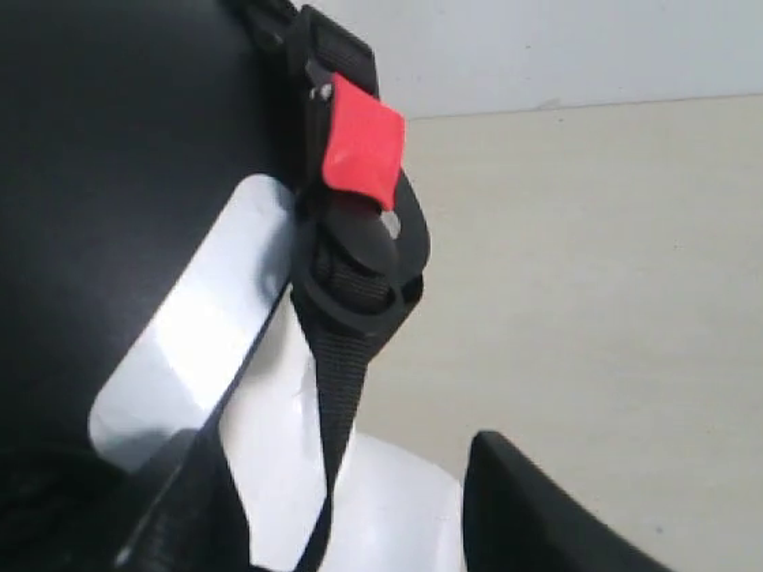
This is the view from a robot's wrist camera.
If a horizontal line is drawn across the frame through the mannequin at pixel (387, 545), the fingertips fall above it.
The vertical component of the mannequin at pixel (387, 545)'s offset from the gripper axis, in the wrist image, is 18.6 centimeters down.
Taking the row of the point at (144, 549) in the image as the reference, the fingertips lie above it.
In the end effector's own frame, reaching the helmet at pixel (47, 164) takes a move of 5.3 centimeters left, 5.2 centimeters up and 2.3 centimeters forward.
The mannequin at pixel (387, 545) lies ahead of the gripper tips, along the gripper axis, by 19.9 centimeters.
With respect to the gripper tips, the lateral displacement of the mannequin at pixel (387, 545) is 2.7 centimeters right.
